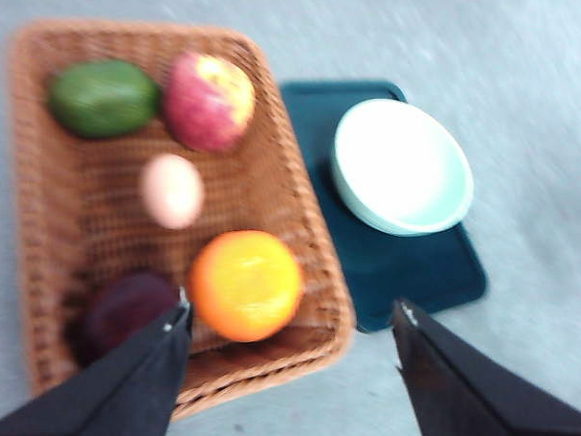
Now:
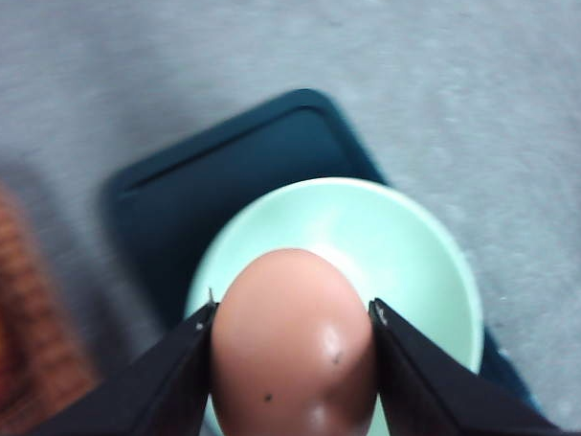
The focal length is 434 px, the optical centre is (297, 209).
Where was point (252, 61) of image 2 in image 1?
[361, 61]
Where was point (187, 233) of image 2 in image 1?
[316, 124]
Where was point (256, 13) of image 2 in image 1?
[366, 40]
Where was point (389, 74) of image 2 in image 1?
[432, 94]
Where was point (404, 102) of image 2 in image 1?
[437, 110]
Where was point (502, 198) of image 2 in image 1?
[482, 174]
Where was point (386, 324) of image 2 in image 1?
on the gripper
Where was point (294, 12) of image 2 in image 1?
[386, 47]
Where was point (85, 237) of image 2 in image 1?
hidden
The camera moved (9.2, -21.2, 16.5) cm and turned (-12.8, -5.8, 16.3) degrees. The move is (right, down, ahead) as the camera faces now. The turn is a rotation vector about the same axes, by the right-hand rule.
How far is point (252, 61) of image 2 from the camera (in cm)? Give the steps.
Match in image 1: (361, 61)
Lens distortion: small
Without the rotation = (361, 61) rotated by (12.8, 5.8, -16.3) degrees = (351, -82)
Disparity in y = -82 − 61 = -143 px
Pixels from centre = -82 − 209 = -291 px
Depth = (focal length × move down − pixels from centre × move ahead) ÷ disparity = (434 × (-21.2) − (-291) × 16.5) ÷ (-143) = (-9200.8 − (-4801.5)) ÷ (-143) = -4399.3 ÷ (-143) = 30.8 cm
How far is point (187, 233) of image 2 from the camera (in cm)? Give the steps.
Match in image 1: (316, 124)
Lens distortion: small
Without the rotation = (316, 124) rotated by (12.8, 5.8, -16.3) degrees = (322, 8)
Disparity in y = 8 − 233 = -225 px
Pixels from centre = 8 − 209 = -201 px
Depth = (focal length × move down − pixels from centre × move ahead) ÷ disparity = (434 × (-21.2) − (-201) × 16.5) ÷ (-225) = (-9200.8 − (-3316.5)) ÷ (-225) = -5884.3 ÷ (-225) = 26.2 cm
